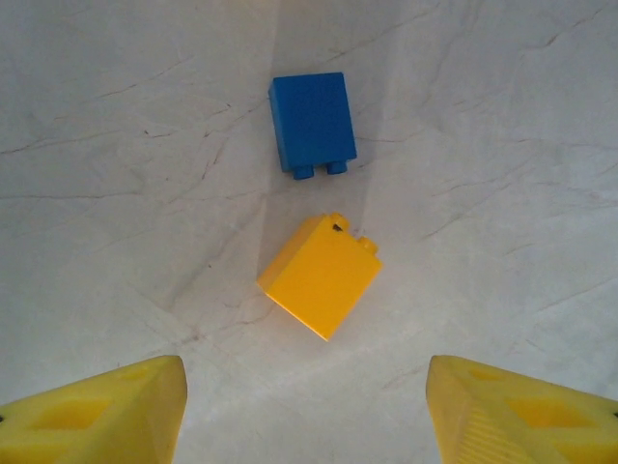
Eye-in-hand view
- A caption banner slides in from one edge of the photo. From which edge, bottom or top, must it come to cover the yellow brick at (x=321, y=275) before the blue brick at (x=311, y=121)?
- bottom
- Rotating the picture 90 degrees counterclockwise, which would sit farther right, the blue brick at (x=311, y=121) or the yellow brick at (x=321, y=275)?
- the yellow brick
